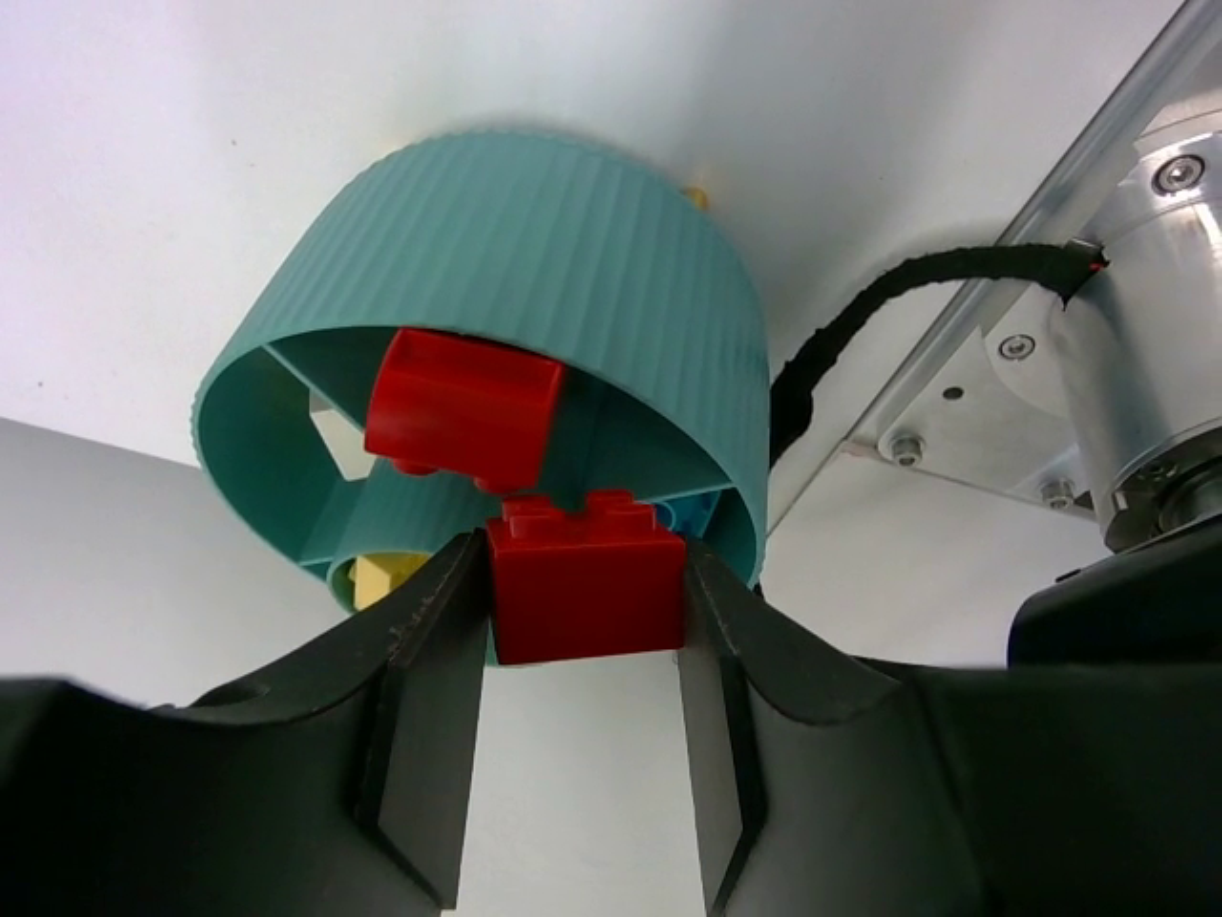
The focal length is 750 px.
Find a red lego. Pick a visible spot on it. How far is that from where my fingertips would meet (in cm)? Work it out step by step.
Where the fingertips would meet: pixel (584, 553), depth ≈ 14.9 cm
Red lego: pixel (587, 583), depth ≈ 12.9 cm
Forward = object depth − fingertip depth = 12.9 − 14.9 = -2.0 cm
Right of the fingertips ≈ 0.1 cm
Down from the fingertips ≈ 0.3 cm
Total distance = √(forward² + right² + down²) = √((-2.0)² + 0.1² + 0.3²) = 2.0 cm
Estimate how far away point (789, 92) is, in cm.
18.6
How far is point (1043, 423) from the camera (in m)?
0.235
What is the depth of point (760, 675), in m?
0.078
